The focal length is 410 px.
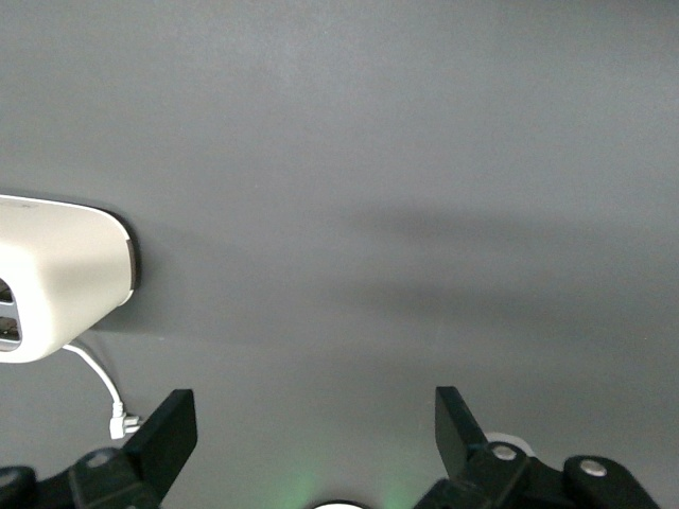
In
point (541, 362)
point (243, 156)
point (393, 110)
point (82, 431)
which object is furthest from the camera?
point (82, 431)

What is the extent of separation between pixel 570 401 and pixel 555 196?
11.45 inches

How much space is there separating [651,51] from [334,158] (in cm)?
34.0

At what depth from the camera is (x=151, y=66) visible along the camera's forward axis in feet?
1.49

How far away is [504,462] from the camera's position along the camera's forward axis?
0.10 m

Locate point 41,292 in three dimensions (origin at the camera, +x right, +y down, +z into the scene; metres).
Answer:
(-0.284, 0.031, 0.384)

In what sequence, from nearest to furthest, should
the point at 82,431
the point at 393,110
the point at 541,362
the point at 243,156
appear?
1. the point at 393,110
2. the point at 243,156
3. the point at 541,362
4. the point at 82,431

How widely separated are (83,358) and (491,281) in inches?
23.04

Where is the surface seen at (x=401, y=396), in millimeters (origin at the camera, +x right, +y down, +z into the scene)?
(83, 193, 578)

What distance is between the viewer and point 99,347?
1.937 ft

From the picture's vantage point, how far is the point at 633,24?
40.6 centimetres

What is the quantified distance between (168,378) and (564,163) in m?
0.59

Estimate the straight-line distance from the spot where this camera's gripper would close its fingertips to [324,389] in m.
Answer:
0.44

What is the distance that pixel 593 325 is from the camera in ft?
1.70

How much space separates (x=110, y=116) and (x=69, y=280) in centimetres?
19.9

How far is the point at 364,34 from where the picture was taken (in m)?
0.43

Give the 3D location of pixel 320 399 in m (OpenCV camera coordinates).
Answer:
(-0.031, 0.202, 0.591)

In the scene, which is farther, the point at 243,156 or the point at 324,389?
the point at 324,389

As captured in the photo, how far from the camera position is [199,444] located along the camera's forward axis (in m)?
0.64

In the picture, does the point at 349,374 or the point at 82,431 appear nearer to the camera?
the point at 349,374

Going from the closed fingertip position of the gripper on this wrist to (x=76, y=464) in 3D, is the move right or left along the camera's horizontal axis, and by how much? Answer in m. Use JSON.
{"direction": "left", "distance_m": 0.059}

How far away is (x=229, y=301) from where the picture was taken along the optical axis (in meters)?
0.55

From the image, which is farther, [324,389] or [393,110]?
[324,389]

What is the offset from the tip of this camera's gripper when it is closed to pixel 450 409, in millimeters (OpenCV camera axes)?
(45, -14, -33)

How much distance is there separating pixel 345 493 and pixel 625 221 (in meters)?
0.56

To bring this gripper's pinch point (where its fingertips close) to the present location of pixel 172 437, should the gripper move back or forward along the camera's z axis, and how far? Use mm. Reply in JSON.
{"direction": "back", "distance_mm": 32}

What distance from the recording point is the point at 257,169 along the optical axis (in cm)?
48.4
